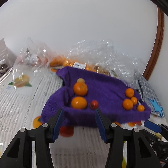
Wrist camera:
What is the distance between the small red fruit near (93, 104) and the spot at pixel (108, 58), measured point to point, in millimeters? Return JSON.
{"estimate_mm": 321}
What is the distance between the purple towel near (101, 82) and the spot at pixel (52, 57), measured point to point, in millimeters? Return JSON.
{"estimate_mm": 243}
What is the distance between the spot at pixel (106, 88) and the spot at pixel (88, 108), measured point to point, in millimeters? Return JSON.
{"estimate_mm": 153}
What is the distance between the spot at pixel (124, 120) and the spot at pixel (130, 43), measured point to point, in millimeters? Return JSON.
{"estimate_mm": 543}
